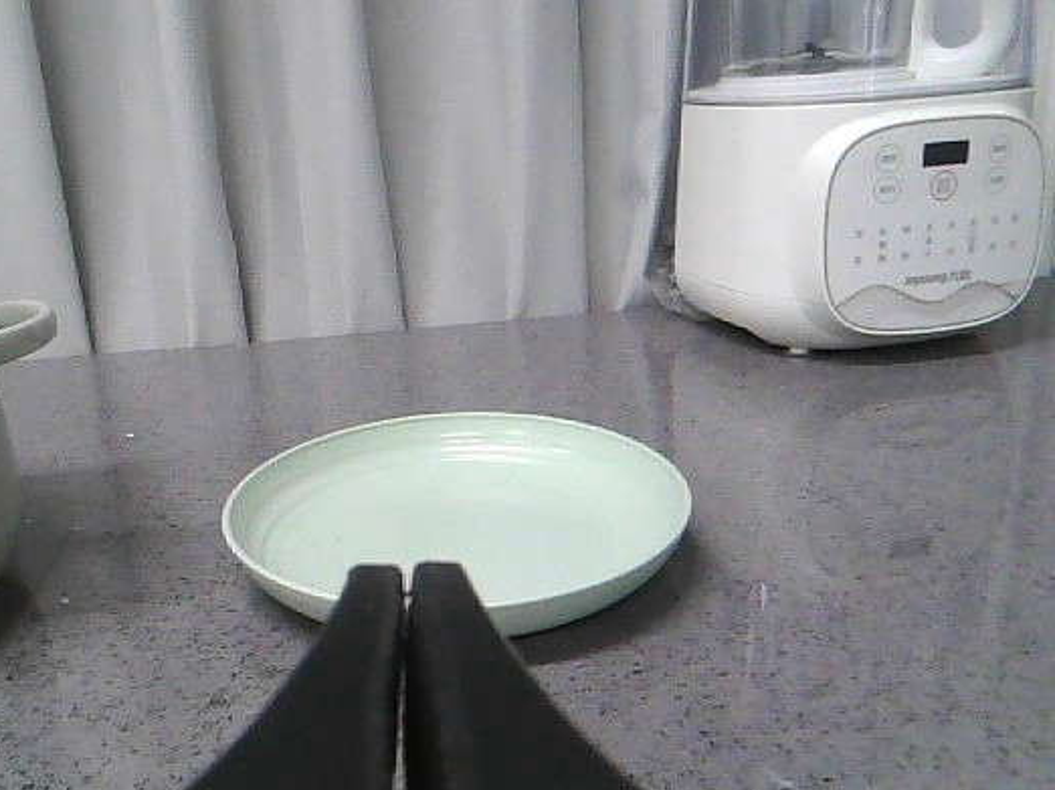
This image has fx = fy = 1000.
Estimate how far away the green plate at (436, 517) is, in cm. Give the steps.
True size ≈ 19.4 cm
Opposite edges: (228, 502), (679, 536)
Size in pixels = √((679 - 228)² + (536 - 502)²) = 452 px
Distance = focal length × true size / size in pixels = 1000 × 19.4 / 452 = 42.9 cm
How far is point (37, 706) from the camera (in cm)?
35.8
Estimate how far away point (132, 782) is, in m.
0.316
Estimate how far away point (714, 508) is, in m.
0.473
